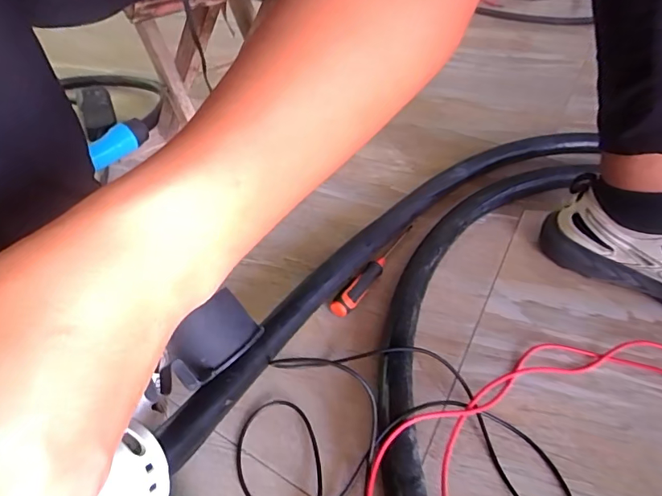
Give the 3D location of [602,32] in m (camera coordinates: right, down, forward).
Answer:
(0.230, -0.186, 0.415)

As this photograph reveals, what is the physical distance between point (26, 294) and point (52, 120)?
146 millimetres

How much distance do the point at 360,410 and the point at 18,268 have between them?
1.157 feet

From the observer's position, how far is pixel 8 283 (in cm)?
11.8

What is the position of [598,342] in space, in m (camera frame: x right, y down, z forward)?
(0.268, 0.096, 0.499)

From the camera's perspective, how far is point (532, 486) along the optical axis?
388mm

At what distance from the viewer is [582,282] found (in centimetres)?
56.7

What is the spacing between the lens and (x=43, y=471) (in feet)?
0.357

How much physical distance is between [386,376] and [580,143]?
494 millimetres

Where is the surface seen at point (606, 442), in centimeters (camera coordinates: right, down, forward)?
(23.1, 16.5, 41.9)

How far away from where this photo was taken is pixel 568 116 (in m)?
0.864

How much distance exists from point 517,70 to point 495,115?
225mm

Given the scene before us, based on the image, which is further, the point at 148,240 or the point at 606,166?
the point at 606,166

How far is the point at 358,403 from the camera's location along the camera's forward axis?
0.429 m

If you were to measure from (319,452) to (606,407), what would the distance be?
0.862 feet

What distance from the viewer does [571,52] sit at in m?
1.120

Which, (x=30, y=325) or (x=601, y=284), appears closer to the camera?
(x=30, y=325)

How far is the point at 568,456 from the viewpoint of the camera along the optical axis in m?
0.405

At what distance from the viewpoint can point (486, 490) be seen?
0.379 m

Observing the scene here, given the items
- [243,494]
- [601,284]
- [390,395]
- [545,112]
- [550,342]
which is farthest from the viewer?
[545,112]

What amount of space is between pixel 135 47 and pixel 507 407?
0.993 metres

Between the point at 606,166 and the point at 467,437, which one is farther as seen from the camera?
the point at 606,166

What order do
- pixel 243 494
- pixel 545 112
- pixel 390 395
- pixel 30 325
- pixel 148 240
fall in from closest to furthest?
1. pixel 30 325
2. pixel 148 240
3. pixel 243 494
4. pixel 390 395
5. pixel 545 112
